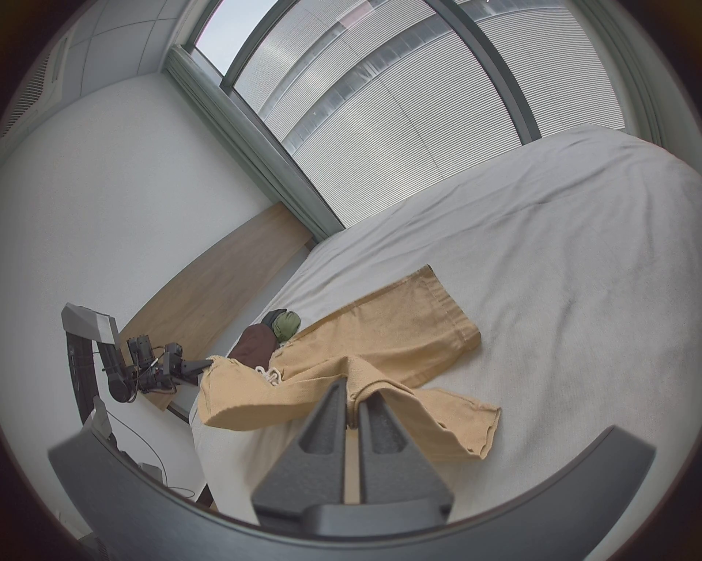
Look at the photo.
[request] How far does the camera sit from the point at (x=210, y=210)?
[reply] 40.9 inches.
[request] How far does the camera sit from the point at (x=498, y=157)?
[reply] 26.0 inches.
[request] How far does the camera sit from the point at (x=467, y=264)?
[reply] 13.3 inches.
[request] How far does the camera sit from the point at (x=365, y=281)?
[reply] 21.8 inches.
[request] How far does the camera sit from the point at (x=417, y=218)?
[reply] 26.7 inches.
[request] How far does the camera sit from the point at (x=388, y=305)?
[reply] 15.7 inches.
